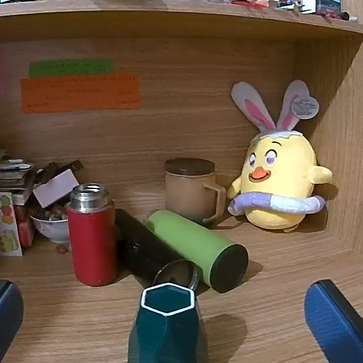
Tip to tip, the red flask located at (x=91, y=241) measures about 5 in.
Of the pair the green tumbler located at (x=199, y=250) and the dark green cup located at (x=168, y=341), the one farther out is the green tumbler.
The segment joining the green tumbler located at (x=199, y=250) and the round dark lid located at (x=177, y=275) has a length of 2 in.
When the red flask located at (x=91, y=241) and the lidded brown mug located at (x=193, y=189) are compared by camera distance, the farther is the lidded brown mug.
